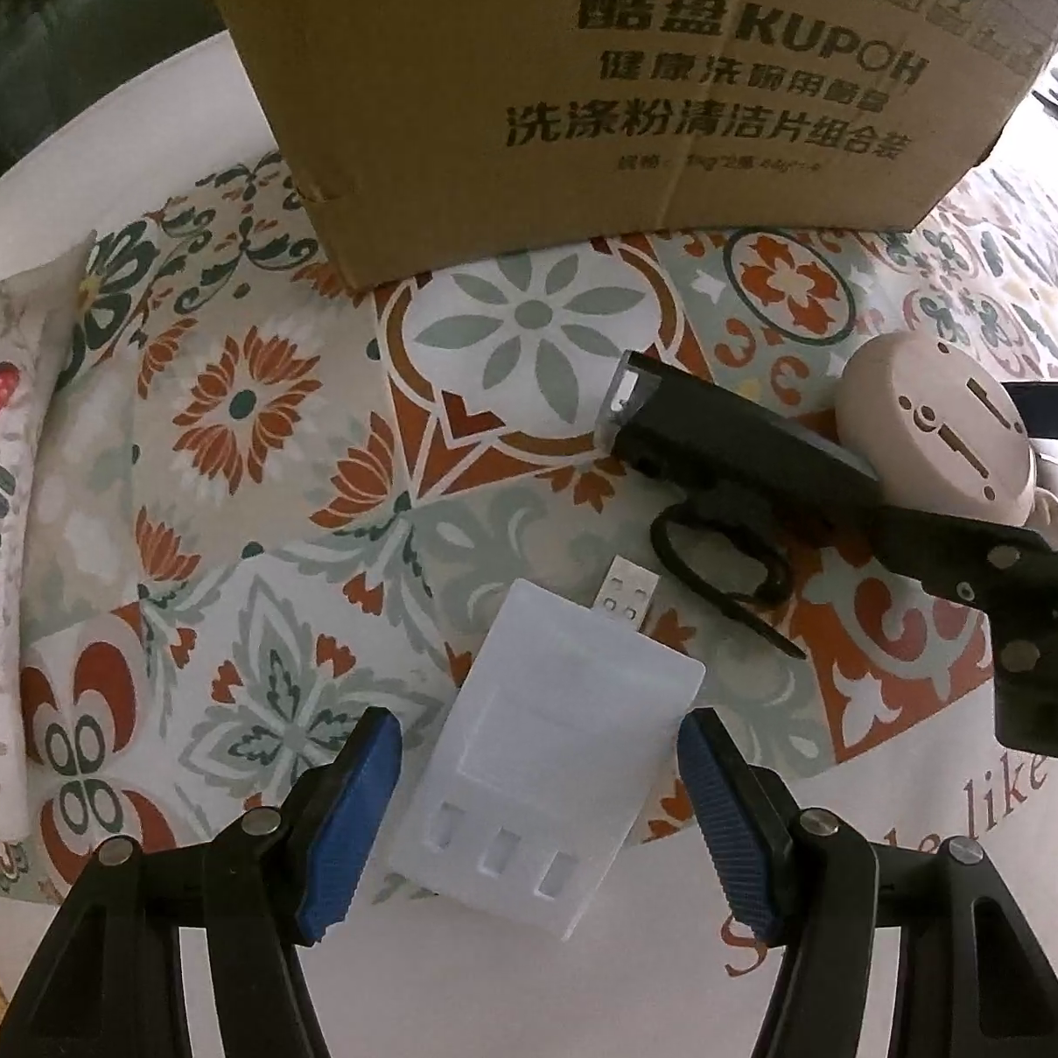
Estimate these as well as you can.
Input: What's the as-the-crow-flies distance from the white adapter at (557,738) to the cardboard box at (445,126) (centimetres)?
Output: 14.2 cm.
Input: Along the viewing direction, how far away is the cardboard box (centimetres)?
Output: 8.9 cm.
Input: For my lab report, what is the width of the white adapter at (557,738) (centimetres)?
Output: 4.7 cm.
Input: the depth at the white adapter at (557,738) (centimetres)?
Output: 11.3 cm.
